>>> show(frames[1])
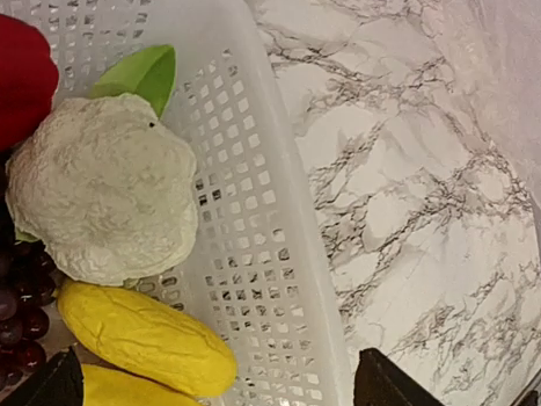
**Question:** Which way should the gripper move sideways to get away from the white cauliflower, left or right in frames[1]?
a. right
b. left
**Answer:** a

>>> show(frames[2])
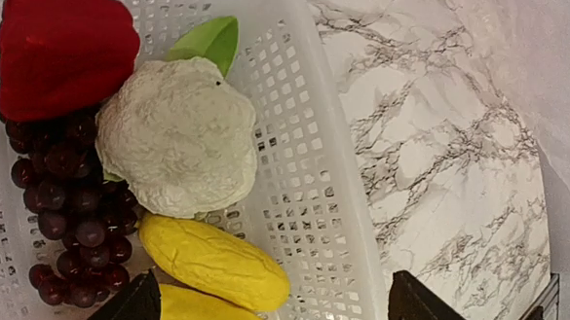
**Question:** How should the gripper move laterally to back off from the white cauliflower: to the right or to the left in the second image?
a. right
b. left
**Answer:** a

